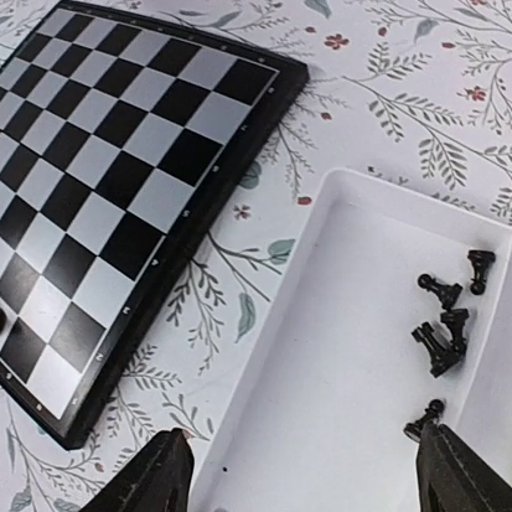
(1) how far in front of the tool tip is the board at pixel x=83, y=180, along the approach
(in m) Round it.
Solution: About 0.18 m.
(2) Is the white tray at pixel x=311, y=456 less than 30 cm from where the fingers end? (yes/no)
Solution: Yes.
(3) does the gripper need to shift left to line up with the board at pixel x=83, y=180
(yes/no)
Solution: Yes.
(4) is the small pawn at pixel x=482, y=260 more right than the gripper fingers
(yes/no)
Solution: Yes.
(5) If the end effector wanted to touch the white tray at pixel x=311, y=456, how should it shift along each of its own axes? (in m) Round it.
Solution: 0.01 m right, 0.10 m down and 0.07 m forward.
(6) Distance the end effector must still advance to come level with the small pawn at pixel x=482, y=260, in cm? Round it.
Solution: About 12 cm.
